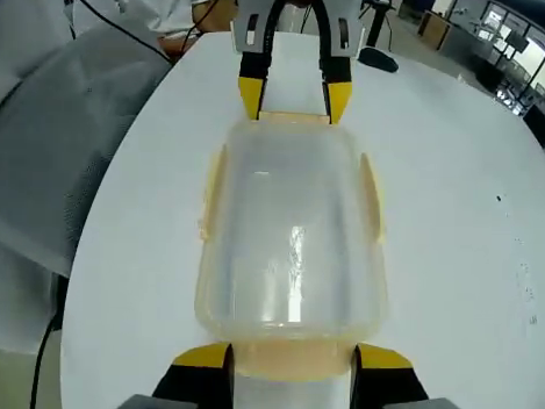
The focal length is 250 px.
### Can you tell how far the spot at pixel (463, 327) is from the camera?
177 mm

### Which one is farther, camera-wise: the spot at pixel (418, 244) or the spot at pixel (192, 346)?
the spot at pixel (418, 244)

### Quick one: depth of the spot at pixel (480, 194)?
277 mm

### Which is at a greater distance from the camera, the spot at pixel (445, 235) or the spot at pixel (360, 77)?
the spot at pixel (360, 77)

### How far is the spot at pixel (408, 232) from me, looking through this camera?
235 mm

